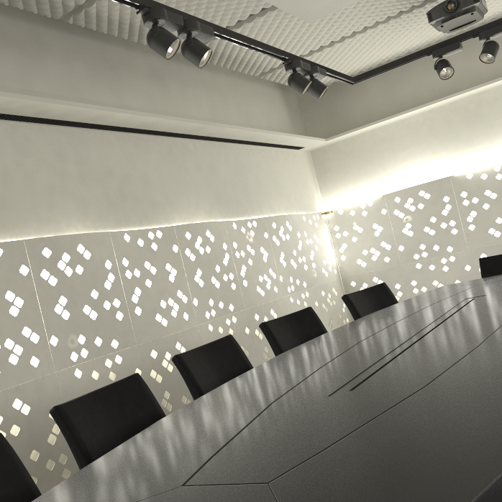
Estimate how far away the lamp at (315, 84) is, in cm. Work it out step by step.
Opposite edges: (318, 65), (316, 98)
True size ≈ 19.1 cm
Size in pixels = √((318 - 316)² + (98 - 65)²) = 33 px
Focal length ≈ 640 px
Distance from the camera = focal length × true size / size in pixels = 640 × 19.1 / 33 = 370.4 cm
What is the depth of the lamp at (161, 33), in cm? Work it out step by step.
Opposite edges: (165, 8), (165, 58)
True size ≈ 19.4 cm
Size in pixels = 58 - 8 = 50 px
Distance from the camera = focal length × true size / size in pixels = 640 × 19.4 / 50 = 248.3 cm
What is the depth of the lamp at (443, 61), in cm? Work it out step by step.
Opposite edges: (447, 45), (447, 79)
True size ≈ 20.9 cm
Size in pixels = 79 - 45 = 34 px
Distance from the camera = focal length × true size / size in pixels = 640 × 20.9 / 34 = 393.4 cm
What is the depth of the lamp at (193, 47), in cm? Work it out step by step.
Opposite edges: (197, 21), (197, 66)
True size ≈ 19.1 cm
Size in pixels = 66 - 21 = 45 px
Distance from the camera = focal length × true size / size in pixels = 640 × 19.1 / 45 = 271.6 cm
